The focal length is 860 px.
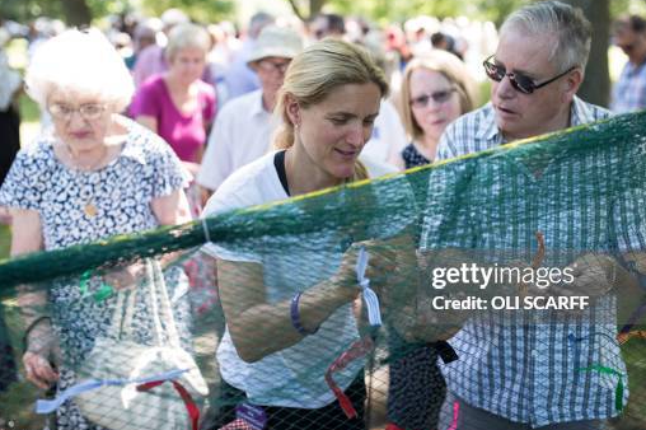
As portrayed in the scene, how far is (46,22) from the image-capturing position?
115 feet

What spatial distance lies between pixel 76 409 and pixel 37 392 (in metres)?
0.35

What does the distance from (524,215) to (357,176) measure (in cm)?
67

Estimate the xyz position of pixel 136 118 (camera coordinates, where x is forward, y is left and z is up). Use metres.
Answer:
(5.72, 1.23, 0.64)

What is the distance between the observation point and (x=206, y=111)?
20.2 ft

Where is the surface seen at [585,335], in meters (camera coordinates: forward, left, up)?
(2.23, -0.69, -0.31)

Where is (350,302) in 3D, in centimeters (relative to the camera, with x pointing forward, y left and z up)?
(205, -7, -21)

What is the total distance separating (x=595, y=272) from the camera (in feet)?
7.05

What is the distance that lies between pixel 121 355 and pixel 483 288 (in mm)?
886

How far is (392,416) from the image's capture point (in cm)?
267

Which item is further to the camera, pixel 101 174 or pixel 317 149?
pixel 101 174

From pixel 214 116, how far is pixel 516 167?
439 cm

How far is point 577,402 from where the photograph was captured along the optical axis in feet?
7.70

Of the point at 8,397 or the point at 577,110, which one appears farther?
the point at 577,110

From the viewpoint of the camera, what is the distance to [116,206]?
127 inches

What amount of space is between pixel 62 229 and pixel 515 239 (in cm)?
177

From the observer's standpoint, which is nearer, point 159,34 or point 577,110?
point 577,110

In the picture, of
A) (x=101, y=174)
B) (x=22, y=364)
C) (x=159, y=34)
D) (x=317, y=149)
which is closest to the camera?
(x=22, y=364)

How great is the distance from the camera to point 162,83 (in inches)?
226

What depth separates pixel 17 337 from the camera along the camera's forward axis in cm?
190

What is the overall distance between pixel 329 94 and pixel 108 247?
0.86m

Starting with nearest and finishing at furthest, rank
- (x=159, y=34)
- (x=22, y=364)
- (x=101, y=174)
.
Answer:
(x=22, y=364) < (x=101, y=174) < (x=159, y=34)

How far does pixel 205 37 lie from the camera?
6165 millimetres
